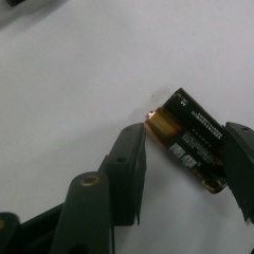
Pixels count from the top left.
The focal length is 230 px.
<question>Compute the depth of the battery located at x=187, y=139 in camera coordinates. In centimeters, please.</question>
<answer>About 10.6 centimeters.</answer>
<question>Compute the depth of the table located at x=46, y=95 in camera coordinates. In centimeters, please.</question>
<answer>About 11.5 centimeters.</answer>
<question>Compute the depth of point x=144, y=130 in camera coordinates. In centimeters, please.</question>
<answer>About 10.1 centimeters.</answer>
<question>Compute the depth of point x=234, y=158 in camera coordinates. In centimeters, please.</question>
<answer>About 8.0 centimeters.</answer>
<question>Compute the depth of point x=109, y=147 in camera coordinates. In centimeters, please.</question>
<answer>About 11.4 centimeters.</answer>
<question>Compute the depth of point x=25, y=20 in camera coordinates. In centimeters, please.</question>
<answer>About 12.1 centimeters.</answer>
